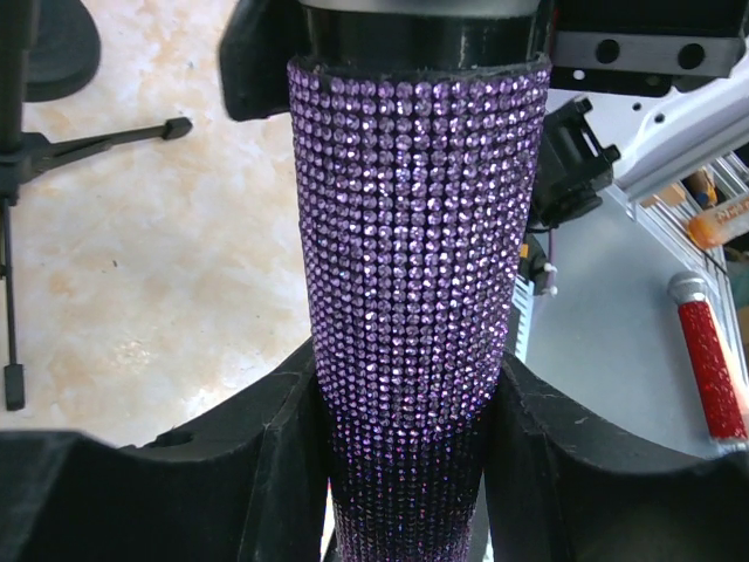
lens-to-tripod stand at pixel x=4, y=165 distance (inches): 9.7
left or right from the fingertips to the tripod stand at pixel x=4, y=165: left
